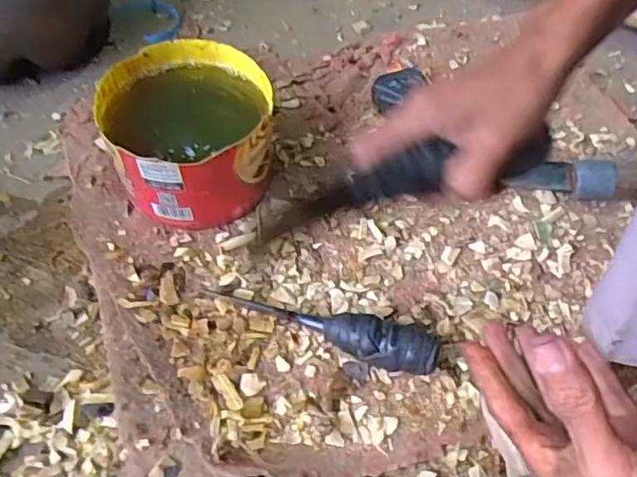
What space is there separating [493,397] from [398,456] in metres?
0.148

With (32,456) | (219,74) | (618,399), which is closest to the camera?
(618,399)

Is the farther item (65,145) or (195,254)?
(65,145)

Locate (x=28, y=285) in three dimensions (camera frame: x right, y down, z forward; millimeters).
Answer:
(-252, 41, 515)

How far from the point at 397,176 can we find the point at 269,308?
0.195 metres

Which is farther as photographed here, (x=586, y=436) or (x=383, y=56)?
(x=383, y=56)

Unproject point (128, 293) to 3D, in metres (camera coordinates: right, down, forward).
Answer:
(-0.162, 0.047, 0.503)

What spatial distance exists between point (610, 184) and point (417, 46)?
0.273m

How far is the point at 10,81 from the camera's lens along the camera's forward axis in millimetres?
659

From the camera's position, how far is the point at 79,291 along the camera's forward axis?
0.510 meters

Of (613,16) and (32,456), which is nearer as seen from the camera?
(613,16)

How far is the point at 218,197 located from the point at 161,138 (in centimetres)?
7.3

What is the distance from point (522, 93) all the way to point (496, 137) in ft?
0.084

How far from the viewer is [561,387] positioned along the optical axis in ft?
0.800

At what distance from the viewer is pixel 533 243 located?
54.5 centimetres

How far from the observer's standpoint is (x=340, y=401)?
46.1 centimetres

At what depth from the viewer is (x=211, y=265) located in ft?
1.715

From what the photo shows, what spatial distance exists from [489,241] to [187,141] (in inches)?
11.44

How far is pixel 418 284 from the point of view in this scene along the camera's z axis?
1.717 feet

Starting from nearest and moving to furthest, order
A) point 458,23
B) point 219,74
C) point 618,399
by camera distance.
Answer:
point 618,399 → point 219,74 → point 458,23

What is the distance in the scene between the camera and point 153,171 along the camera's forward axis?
1.586 ft

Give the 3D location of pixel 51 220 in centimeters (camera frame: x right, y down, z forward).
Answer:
(-25.0, -1.7, 55.4)

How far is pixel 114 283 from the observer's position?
510 mm
